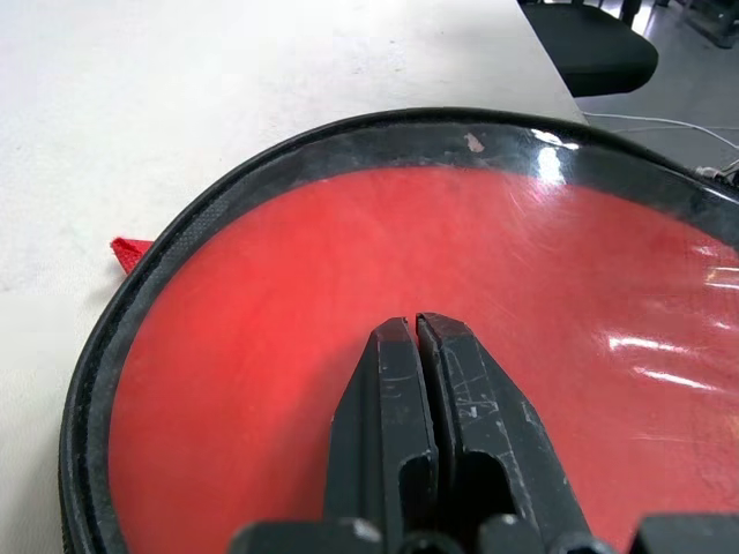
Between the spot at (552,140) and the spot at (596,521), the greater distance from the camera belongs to the spot at (552,140).
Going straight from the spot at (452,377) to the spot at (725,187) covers 129mm.
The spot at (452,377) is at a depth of 71mm.
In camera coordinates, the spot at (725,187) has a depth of 140mm.
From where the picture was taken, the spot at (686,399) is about 106mm away.
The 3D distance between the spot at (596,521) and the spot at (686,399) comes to 40mm.
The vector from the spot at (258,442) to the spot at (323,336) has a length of 29mm.
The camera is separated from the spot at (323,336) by 112mm.
